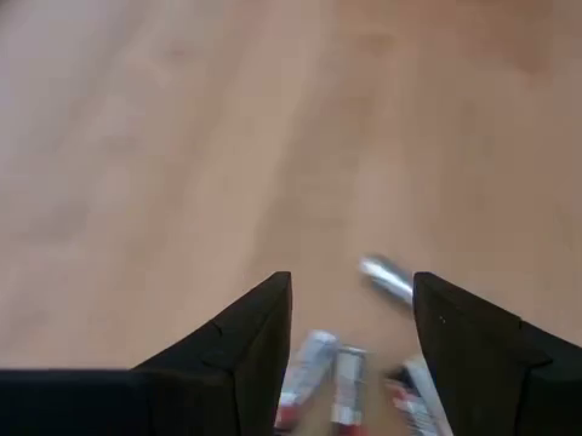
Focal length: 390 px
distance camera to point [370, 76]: 0.245 meters
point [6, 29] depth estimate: 0.335 meters
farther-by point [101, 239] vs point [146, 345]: 0.033 meters
